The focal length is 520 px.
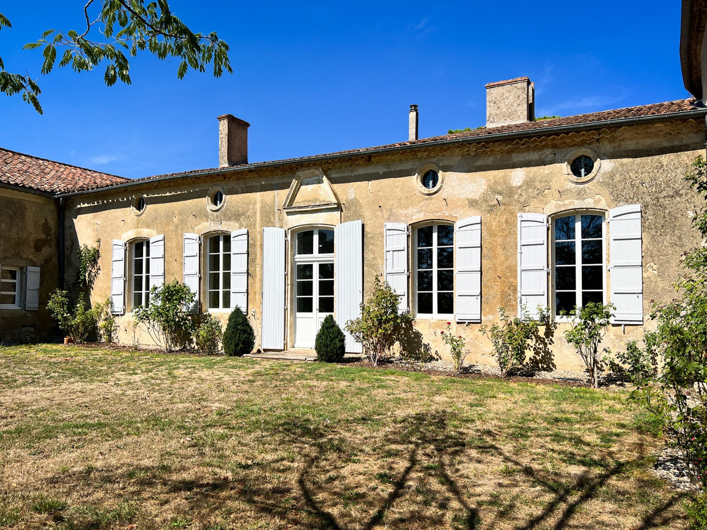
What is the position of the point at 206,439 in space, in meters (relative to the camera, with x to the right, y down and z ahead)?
(-1.26, 1.49, 4.44)

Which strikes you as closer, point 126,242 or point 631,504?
point 631,504

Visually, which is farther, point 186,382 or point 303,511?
point 186,382

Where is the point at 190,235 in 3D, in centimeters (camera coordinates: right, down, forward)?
(-351, -65, 1123)

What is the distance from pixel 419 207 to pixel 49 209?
9592 millimetres

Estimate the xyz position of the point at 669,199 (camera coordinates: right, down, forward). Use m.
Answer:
(4.52, -0.93, 7.45)

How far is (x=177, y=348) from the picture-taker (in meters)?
11.3

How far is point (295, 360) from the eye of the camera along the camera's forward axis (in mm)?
9391

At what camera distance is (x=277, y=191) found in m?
10.5

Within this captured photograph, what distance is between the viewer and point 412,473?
3670 mm

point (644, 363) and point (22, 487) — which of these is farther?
point (644, 363)

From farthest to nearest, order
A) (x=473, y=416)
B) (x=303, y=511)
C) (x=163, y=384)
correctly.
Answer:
(x=163, y=384), (x=473, y=416), (x=303, y=511)

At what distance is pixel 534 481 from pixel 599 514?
521 millimetres

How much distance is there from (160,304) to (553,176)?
26.4 feet

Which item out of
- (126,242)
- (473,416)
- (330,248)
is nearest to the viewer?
(473,416)

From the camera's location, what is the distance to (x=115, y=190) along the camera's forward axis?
1240 centimetres

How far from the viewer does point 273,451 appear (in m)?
4.13

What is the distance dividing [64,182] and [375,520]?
551 inches

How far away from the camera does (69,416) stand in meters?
5.18

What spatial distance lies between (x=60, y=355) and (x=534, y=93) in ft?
37.0

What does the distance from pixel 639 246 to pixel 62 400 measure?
7828mm

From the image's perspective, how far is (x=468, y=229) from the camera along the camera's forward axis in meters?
8.70

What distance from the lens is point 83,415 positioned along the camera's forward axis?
17.1 feet
